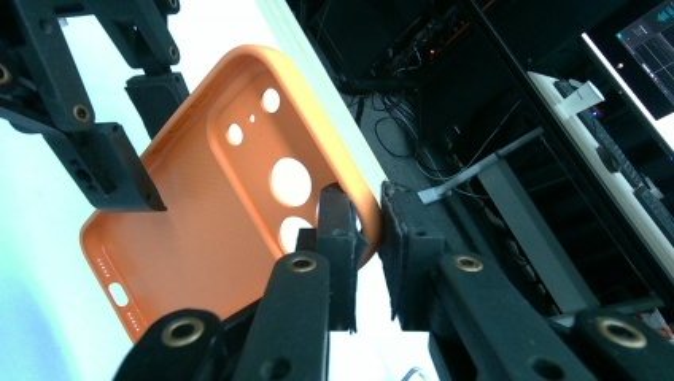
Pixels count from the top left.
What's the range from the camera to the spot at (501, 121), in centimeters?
The camera is 169.0 cm from the spot at (501, 121).
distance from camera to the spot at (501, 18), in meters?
1.481 m, roughly.
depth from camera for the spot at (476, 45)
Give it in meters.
1.729 m.
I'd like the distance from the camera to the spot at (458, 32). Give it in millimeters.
Depth: 1789 mm.
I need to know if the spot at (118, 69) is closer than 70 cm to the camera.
Yes.
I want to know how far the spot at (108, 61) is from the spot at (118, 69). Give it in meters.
They're about 0.010 m apart.
